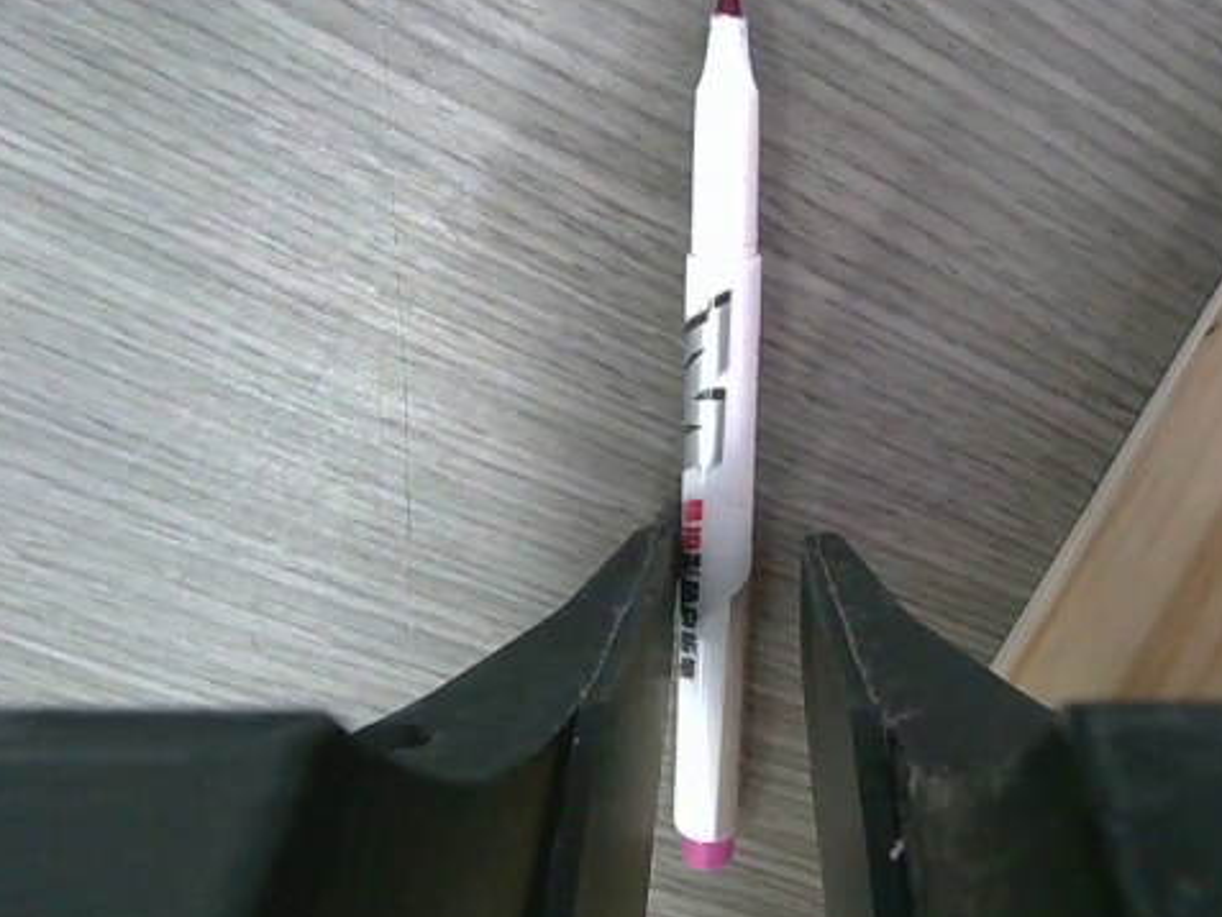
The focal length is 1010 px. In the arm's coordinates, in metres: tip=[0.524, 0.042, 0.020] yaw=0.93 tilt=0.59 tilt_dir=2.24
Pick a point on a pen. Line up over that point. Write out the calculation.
Pen: at (721, 275)
Spot straight below the gripper: (735, 549)
Gap right in the image ≈ -0.002 m
Gap up in the image ≈ 0.042 m
Image right, in the arm's axes = (cos(yaw), sin(yaw)) = (cos(0.93), sin(0.93)) = (0.598, 0.802)
Image up, in the arm's axes = (-sin(yaw), cos(yaw)) = (-0.802, 0.598)
Move = gap right × image right + gap up × image up = -0.002 × (0.598, 0.802) + 0.042 × (-0.802, 0.598) = (-0.035, 0.024) m
Goal = tip + move = (0.524, 0.042) + (-0.035, 0.024) = (0.489, 0.066) m
Length of the move = √((-0.035)² + 0.024²) = 0.042 m
Lined up before the move (within 0.02 m)? 0.042 ≥ 0.02, so no
